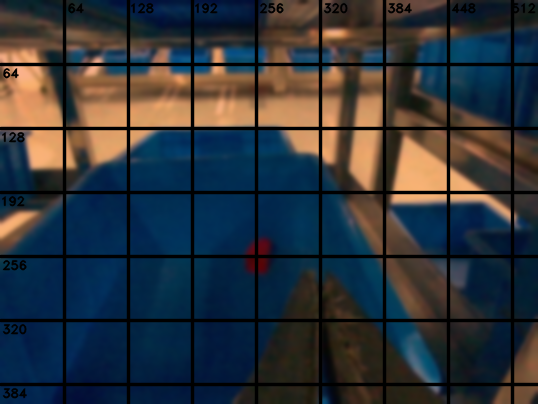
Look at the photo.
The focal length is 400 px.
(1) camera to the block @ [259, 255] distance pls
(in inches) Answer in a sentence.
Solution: The distance from the camera to the block @ [259, 255] is 23.9 in.
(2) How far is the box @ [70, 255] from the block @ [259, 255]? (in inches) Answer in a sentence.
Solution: A straight line from the box @ [70, 255] to the block @ [259, 255] would be 10.1 in long.
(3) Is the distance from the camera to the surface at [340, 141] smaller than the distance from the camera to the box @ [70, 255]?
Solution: No
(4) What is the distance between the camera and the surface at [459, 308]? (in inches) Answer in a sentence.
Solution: The photo places the surface at [459, 308] at a depth of 19.7 in.
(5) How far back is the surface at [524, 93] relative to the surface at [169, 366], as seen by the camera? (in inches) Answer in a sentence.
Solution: The extra depth of the surface at [524, 93] over the surface at [169, 366] is 4.6 in.
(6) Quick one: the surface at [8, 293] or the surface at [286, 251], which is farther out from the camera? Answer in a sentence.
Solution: Between the surface at [286, 251] and the surface at [8, 293], the one lying at greater depth is the surface at [286, 251].
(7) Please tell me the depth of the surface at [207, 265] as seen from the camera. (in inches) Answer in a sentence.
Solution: Along the camera's viewing axis, the surface at [207, 265] is 25.1 in out.
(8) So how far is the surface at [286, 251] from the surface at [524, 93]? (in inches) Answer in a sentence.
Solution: Between the surface at [286, 251] and the surface at [524, 93], the distance is 16.8 in.
